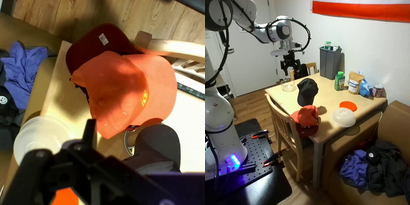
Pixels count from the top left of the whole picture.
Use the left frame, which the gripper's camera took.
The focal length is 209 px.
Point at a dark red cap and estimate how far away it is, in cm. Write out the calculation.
Position in the image: (98, 42)
Opposite edges: (66, 55), (127, 37)
Span in pixels = √((127 − 66)² + (55 − 37)²) = 64 px
Physical span ≈ 16.6 cm
Depth = focal length × physical span ÷ span in pixels = 209 × 16.6 ÷ 64 = 54.2 cm
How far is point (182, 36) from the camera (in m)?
1.23
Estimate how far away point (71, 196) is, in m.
0.66
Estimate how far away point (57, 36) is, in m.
1.39
